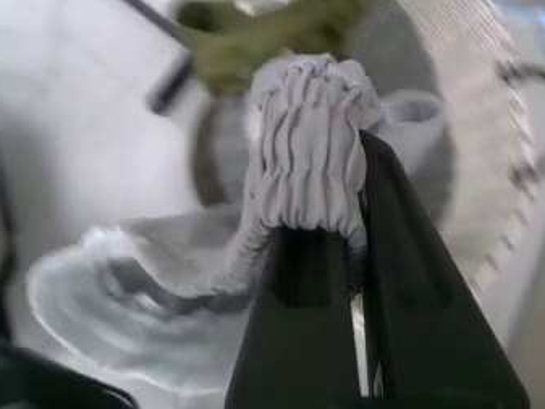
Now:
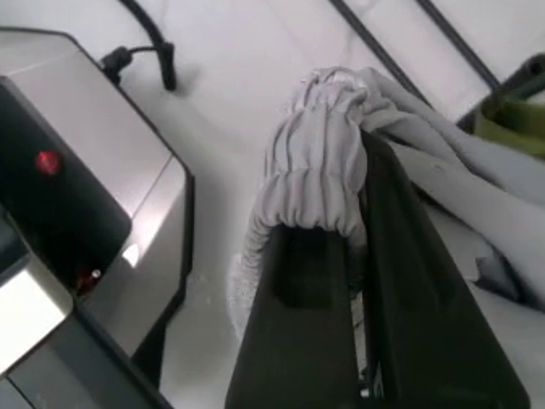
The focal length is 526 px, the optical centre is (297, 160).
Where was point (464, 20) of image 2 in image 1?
out of view
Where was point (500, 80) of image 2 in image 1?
out of view
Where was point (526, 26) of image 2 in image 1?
out of view
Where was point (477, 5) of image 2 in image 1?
out of view
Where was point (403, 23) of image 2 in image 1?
out of view
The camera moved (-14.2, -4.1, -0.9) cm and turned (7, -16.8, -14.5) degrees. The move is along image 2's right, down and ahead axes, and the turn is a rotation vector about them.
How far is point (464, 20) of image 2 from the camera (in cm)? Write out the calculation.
Same point in image 1: out of view, so can't triangulate
Estimated depth ≈ 103.3 cm
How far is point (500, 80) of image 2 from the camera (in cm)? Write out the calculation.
Same point in image 1: out of view, so can't triangulate
Estimated depth ≈ 101.6 cm
